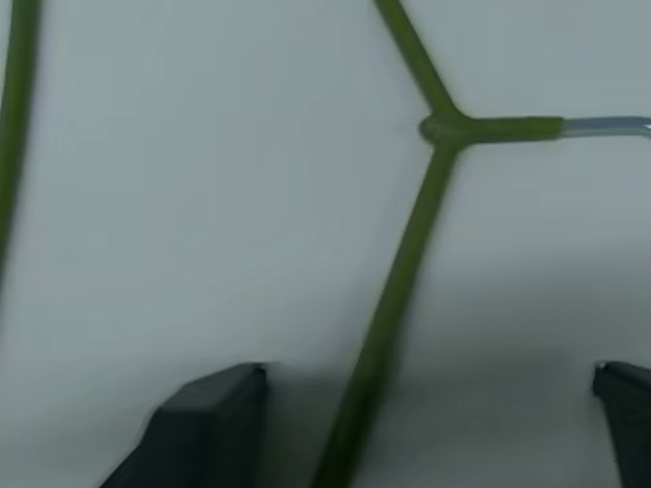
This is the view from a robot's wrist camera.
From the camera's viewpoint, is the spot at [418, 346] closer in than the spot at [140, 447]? no
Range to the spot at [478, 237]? 115mm
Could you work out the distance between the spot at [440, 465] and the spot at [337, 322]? 26mm
